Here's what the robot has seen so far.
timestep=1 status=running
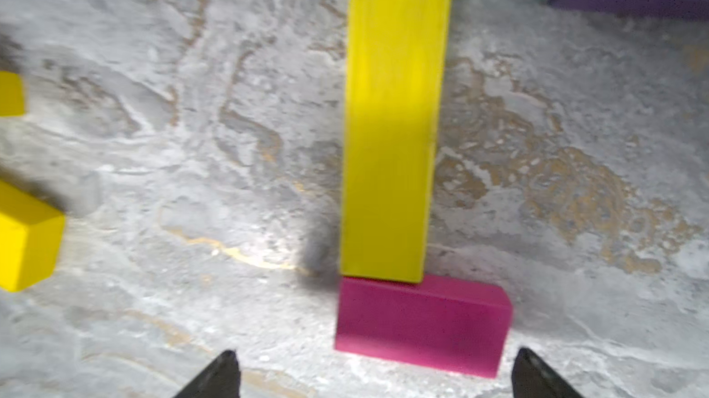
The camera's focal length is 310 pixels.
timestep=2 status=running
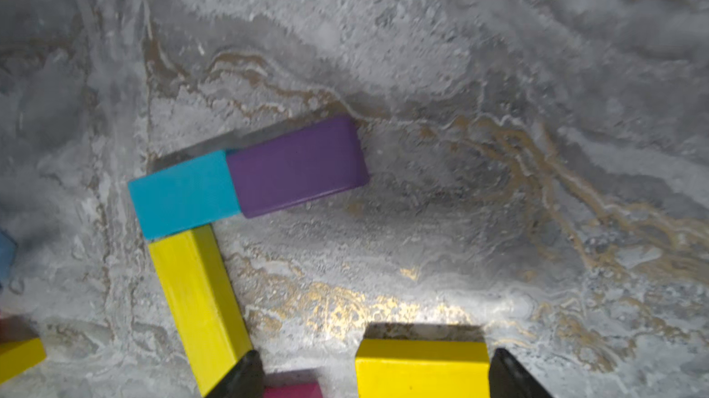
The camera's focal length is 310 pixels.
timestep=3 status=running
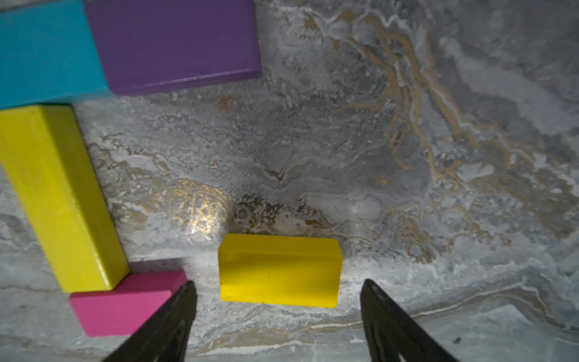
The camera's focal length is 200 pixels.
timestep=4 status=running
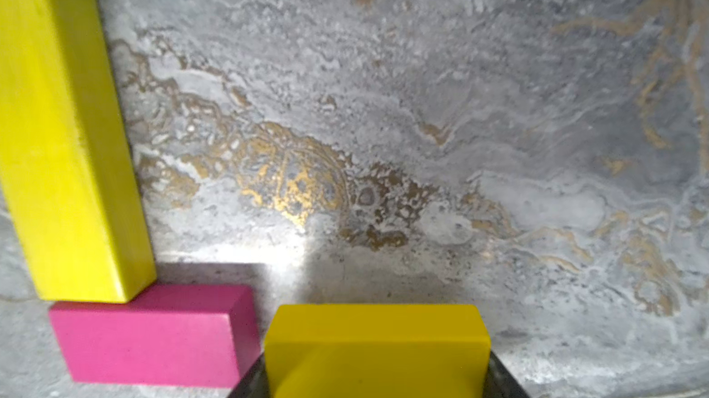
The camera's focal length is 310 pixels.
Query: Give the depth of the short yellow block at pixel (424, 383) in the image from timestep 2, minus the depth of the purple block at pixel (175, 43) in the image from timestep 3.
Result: 6.2 centimetres
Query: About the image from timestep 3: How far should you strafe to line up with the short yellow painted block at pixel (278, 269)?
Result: left by 0.2 centimetres
